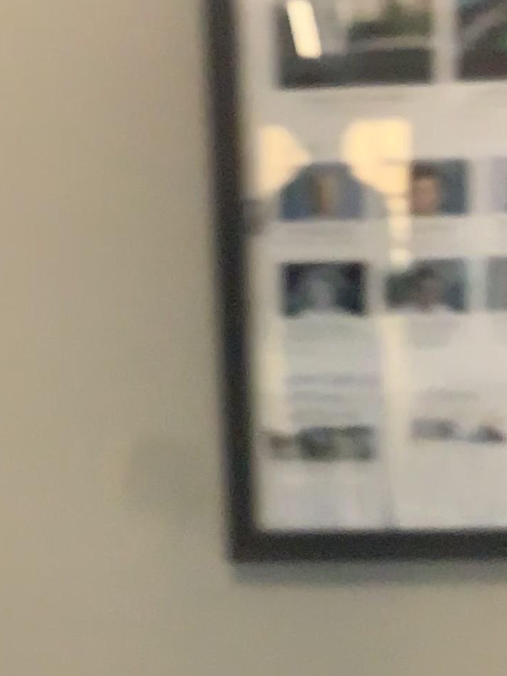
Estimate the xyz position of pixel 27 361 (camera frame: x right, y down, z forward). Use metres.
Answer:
(-0.37, 0.04, 1.88)

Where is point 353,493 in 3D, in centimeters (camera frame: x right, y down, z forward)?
(16, 25, 185)

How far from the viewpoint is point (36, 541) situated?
1927mm

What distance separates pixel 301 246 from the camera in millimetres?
1804

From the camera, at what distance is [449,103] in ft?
5.83

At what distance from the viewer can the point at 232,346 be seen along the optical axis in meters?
1.86

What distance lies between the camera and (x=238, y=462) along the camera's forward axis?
1873mm

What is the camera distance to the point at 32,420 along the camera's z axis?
1896 mm

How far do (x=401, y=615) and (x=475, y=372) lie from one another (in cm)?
43

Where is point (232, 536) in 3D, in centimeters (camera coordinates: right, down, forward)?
(-3, 33, 189)

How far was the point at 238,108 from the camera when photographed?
5.91 ft

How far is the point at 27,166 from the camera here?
184 centimetres

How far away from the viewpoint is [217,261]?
1.85 metres
